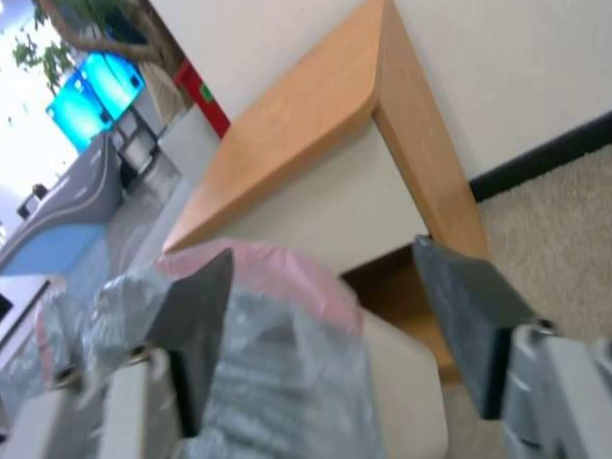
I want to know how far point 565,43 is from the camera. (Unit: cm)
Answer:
61.6 cm
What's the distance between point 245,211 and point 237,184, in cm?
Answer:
3.3 cm
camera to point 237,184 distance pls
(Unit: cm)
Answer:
48.4 cm
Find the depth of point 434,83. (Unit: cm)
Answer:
69.2 cm
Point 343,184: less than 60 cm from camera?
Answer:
Yes
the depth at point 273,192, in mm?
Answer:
451 mm
